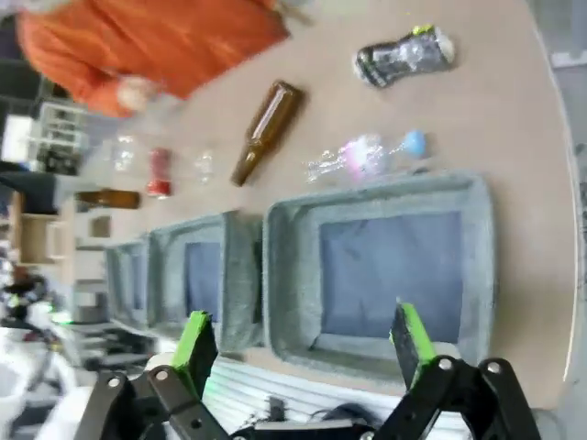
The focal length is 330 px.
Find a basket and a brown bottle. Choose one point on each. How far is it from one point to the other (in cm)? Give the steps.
Basket: pixel (284, 276), depth ≈ 47.4 cm
Brown bottle: pixel (267, 130), depth ≈ 52.5 cm
Offset across the image ≈ 22.9 cm
Depth offset = 52.5 − 47.4 = 5.1 cm
Total distance = √(offset across the image² + depth offset²) = √(22.9² + 5.1²) = 23.5 cm
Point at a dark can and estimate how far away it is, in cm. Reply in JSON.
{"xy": [404, 55], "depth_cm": 37.2}
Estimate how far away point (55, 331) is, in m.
1.89
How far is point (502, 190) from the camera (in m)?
0.34
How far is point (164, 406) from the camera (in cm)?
8.0
